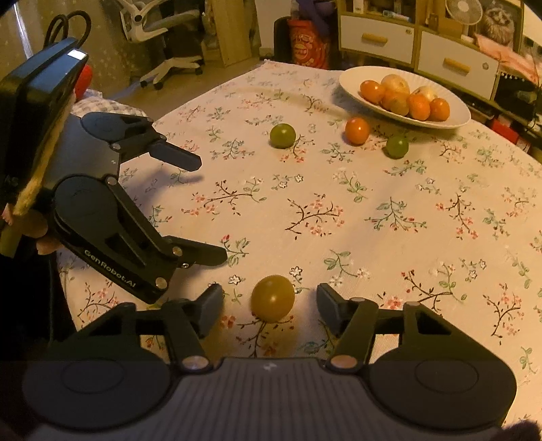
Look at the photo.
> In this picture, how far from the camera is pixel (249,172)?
That's 265 millimetres.
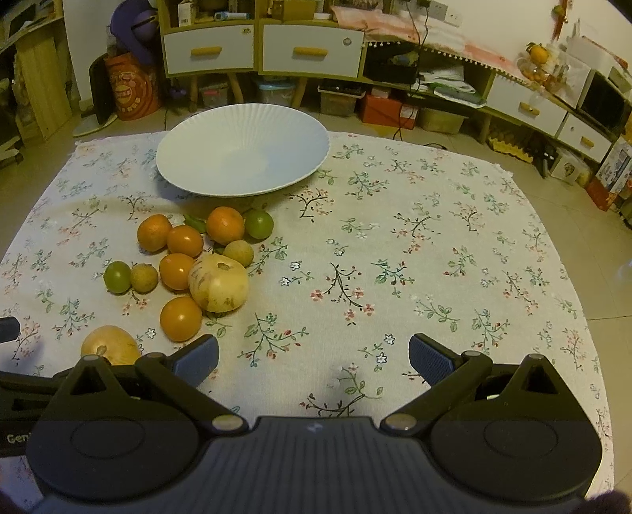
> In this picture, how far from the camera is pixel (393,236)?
That's 292 millimetres.
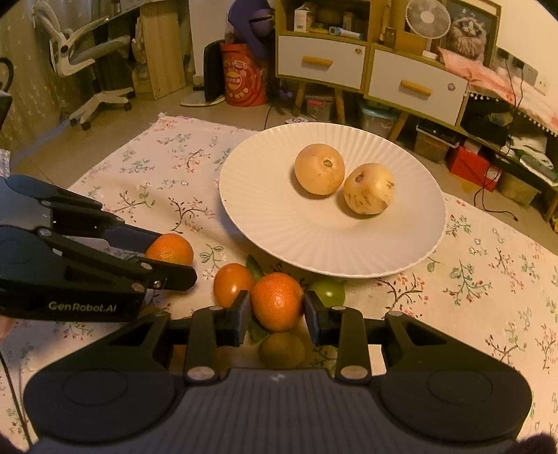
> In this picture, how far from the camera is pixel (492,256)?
That's 208 millimetres.
